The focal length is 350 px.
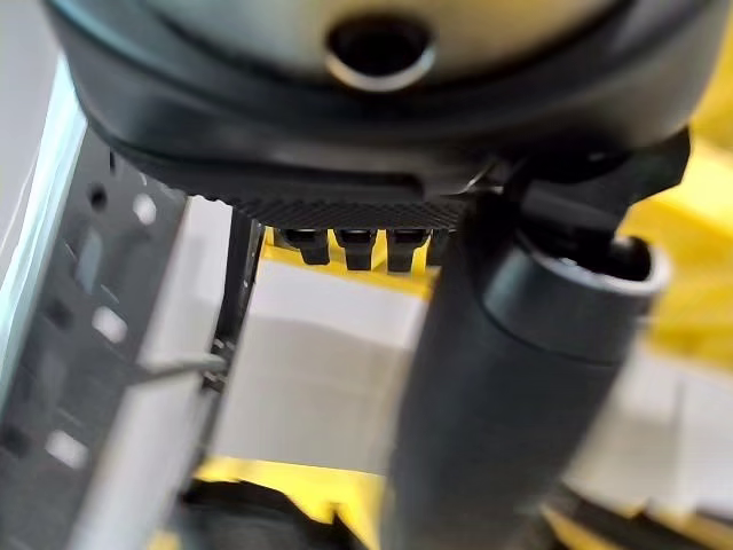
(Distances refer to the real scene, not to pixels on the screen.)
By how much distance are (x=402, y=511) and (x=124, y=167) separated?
7.94 inches

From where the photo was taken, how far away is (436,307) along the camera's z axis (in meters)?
0.075

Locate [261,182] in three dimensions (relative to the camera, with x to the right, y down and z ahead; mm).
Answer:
(-22, -20, 64)

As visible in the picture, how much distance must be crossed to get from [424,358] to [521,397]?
22 mm

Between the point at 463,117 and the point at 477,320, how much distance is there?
0.114 ft

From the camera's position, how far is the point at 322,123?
5.2 centimetres

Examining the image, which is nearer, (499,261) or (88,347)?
(499,261)

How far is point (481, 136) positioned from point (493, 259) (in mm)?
20

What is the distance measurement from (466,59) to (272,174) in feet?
0.119

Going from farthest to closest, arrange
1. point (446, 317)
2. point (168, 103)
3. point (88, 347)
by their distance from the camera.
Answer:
point (88, 347) > point (446, 317) > point (168, 103)

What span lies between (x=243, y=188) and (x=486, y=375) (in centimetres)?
5.9

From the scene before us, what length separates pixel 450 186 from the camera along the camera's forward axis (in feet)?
0.205

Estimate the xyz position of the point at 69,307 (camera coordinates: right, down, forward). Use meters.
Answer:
(-0.147, 0.008, 0.163)

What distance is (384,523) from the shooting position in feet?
0.306

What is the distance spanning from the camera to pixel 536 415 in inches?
2.60

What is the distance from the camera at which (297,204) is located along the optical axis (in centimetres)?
8.4

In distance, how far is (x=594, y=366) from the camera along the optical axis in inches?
2.36

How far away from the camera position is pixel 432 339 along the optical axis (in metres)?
0.076

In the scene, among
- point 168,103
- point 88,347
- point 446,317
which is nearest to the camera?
point 168,103

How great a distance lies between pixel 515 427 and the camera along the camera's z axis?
0.068 m

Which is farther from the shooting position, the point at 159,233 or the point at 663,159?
the point at 159,233

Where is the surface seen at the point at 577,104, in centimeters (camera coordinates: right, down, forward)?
(2.7, -2.6, 4.9)
